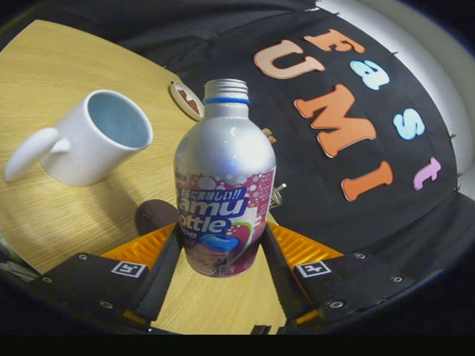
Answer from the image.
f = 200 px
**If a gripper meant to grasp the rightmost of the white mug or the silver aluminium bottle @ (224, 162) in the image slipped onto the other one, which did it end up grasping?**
the white mug

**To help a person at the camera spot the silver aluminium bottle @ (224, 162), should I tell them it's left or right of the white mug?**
right

